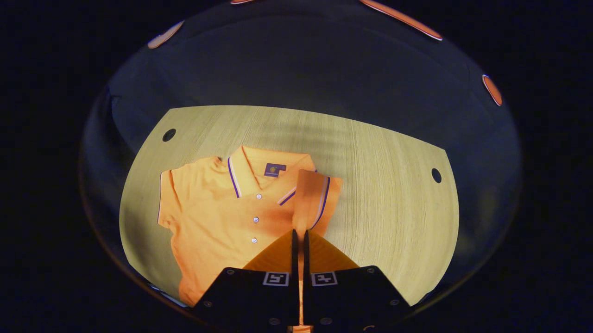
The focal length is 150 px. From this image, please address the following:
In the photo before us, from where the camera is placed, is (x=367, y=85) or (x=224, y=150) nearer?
(x=367, y=85)

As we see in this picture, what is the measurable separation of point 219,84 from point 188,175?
0.887 ft

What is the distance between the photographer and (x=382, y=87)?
0.756 ft

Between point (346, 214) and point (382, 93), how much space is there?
30.2cm

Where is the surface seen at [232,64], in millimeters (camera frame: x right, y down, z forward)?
(-142, -266, 223)

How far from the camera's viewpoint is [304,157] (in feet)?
0.981

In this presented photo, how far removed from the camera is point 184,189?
245mm

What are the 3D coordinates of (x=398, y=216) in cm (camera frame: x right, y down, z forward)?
(21.7, 11.3, 25.3)

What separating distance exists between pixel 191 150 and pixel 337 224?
377 millimetres

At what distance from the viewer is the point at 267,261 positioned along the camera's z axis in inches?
3.42

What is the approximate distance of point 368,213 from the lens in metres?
0.256

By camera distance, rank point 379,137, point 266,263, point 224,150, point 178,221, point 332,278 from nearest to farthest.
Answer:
point 332,278
point 266,263
point 178,221
point 224,150
point 379,137

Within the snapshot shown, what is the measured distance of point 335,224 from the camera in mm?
246

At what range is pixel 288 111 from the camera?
37.4 cm

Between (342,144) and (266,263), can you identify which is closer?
(266,263)

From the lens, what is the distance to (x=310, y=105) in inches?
13.75

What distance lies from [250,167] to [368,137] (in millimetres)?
300

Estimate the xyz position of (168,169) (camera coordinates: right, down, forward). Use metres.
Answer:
(-0.320, -0.004, 0.269)

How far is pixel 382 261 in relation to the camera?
8.15 inches

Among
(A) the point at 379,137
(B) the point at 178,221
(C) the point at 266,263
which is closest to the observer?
(C) the point at 266,263

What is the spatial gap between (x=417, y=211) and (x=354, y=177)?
0.644ft

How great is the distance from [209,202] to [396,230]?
1.256 feet

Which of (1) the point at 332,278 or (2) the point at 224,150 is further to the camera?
(2) the point at 224,150
